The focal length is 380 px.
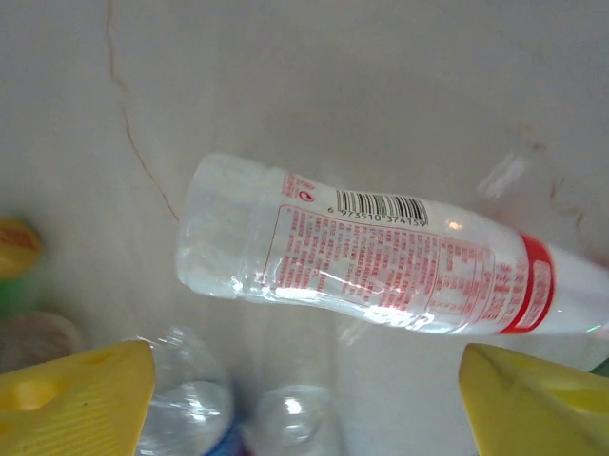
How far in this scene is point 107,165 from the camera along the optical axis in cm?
18.4

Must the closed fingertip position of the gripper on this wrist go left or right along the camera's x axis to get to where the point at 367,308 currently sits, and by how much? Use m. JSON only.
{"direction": "right", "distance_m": 0.022}

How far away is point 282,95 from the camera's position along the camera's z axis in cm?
16.7

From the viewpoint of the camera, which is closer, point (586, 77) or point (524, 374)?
point (524, 374)

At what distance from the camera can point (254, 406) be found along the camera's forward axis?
22.5cm

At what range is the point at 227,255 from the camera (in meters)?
0.12

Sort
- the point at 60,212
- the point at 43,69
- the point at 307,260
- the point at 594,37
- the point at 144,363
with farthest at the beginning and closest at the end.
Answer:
the point at 60,212
the point at 43,69
the point at 594,37
the point at 307,260
the point at 144,363

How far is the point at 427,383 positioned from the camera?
210 mm

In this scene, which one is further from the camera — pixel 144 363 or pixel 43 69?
pixel 43 69

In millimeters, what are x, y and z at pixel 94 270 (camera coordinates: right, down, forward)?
(-114, 23, 204)

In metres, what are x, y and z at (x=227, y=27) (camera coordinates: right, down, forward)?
(-0.032, -0.087, 0.160)

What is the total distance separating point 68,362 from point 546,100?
19.3 cm

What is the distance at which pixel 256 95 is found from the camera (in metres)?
0.17

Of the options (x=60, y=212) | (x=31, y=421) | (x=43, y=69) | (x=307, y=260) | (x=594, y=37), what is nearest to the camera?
(x=31, y=421)

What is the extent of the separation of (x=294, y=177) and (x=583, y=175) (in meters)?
0.13

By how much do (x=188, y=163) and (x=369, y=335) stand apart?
0.13 m

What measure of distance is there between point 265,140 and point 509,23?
11.3 cm

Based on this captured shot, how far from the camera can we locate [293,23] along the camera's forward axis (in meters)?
0.16

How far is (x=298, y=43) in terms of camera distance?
160mm

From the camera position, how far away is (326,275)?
12.7 cm

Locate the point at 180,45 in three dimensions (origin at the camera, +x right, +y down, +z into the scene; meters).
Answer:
(-0.054, -0.081, 0.164)

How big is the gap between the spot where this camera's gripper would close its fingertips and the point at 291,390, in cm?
14.0

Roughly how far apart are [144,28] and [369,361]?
0.657 ft

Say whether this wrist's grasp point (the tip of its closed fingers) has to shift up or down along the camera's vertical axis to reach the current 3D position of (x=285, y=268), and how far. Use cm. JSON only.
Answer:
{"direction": "up", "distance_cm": 2.0}

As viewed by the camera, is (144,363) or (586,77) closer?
(144,363)

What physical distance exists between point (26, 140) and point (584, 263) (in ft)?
0.87

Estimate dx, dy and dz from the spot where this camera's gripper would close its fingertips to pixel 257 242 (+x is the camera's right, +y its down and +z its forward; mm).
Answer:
(-16, -29, 30)
